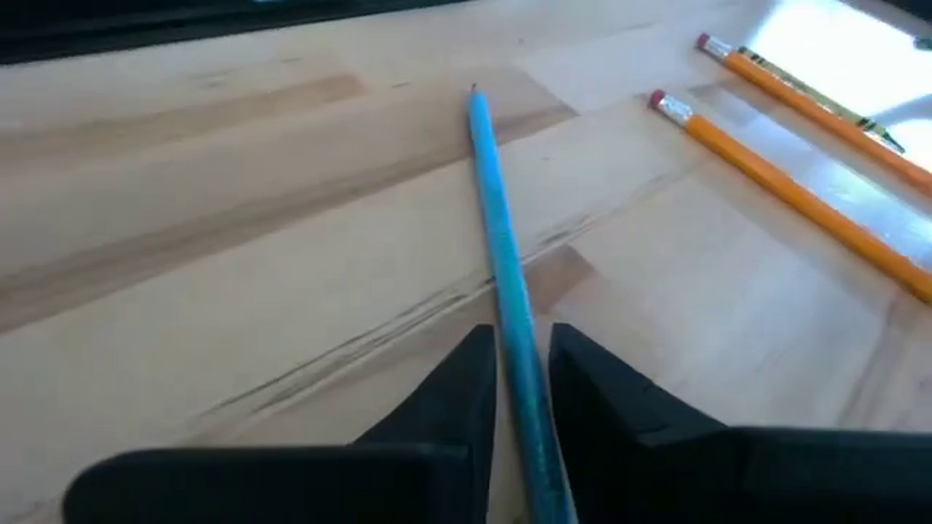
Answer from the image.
1. Could you estimate how far the orange pencil located at <778, 182> is from the camera (m)? No need to be exact. Tell me briefly.
0.18 m, roughly.
2. How much should the claw move across and up or down to aim at the orange pencil located at <778, 182> (m)? No need to be exact. Tell me briefly.
Roughly 0.10 m right and 0.02 m up.
3. To aim at the blue pencil located at <548, 489>, where should the TCP go, across and up or down (m)? No need to be exact. Tell me briefly.
I'd say 0.00 m right and 0.02 m down.
